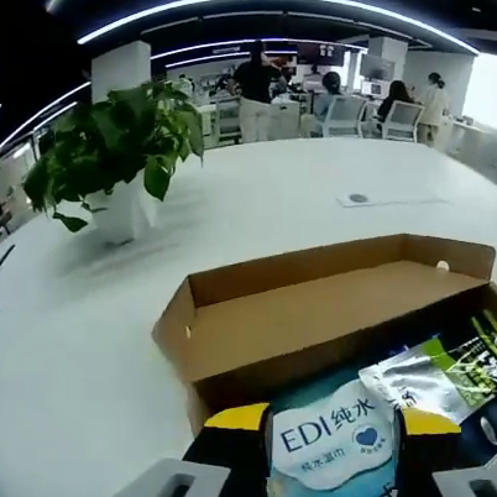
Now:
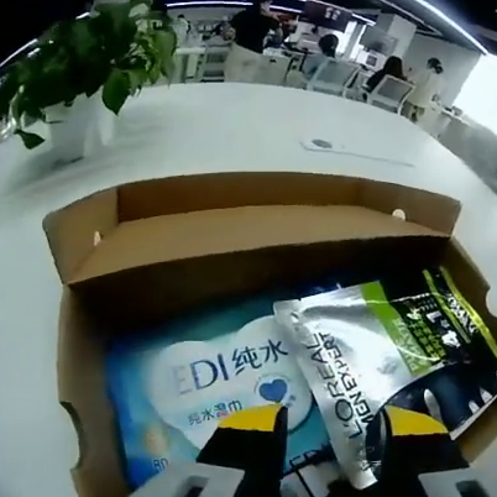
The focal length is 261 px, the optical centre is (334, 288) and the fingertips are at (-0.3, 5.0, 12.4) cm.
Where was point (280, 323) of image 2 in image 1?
[366, 385]
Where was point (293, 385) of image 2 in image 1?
[381, 431]
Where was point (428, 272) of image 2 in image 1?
[475, 318]
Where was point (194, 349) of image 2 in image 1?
[299, 414]
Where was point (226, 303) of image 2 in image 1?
[317, 373]
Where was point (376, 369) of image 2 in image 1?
[442, 409]
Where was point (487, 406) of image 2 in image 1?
out of view
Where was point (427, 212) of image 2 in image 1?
[467, 261]
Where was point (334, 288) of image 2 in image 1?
[403, 350]
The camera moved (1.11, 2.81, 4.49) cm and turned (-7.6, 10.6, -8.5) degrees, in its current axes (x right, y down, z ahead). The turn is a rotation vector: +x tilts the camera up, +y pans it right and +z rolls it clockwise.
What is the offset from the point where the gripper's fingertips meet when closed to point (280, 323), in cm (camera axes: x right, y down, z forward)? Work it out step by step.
Match in image 1: (366, 385)
Lens distortion: too large to triangulate
Estimated depth ≈ 15.9 cm
Right of the camera = (x - centre x) * depth / focal length = (280 - 334) * 15.9 / 261 = -3.3 cm
Down from the camera = (y - centre y) * depth / focal length = (323 - 288) * 15.9 / 261 = 2.1 cm
From the fingertips = (right, down, depth) - fingertips = (-3.3, 2.1, 15.9) - (-0.3, 5.0, 12.4) = (-3.0, -2.9, 3.5) cm
If I closed now, would that point be between the fingertips? no
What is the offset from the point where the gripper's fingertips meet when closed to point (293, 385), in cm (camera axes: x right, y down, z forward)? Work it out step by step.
Match in image 1: (381, 431)
Lens distortion: too large to triangulate
Estimated depth ≈ 14.1 cm
Right of the camera ≈ -2.4 cm
Down from the camera ≈ 5.6 cm
From the fingertips = (right, down, depth) - fingertips = (-2.4, 5.6, 14.1) - (-0.3, 5.0, 12.4) = (-2.1, 0.6, 1.7) cm
If I closed now, would that point be between the fingertips? no
